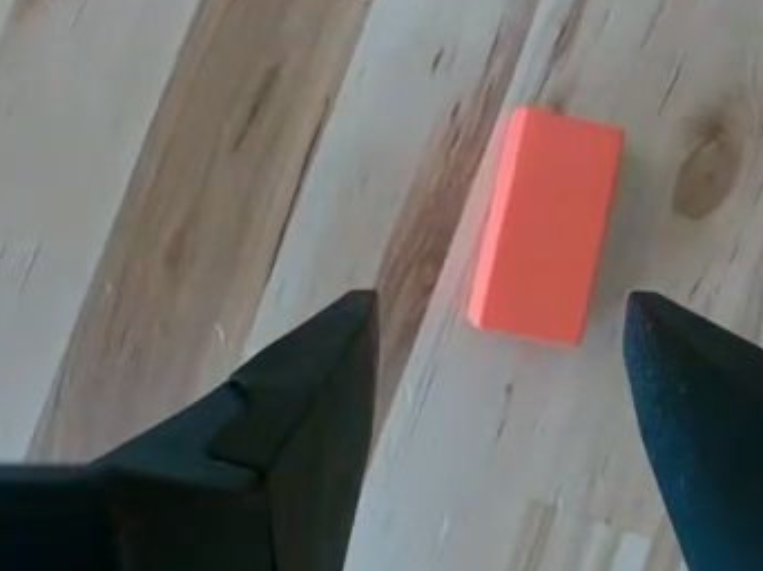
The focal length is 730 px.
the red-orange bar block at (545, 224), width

3.1 cm

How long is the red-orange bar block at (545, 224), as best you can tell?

5.9 cm

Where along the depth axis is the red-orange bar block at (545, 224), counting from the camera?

19.2 cm

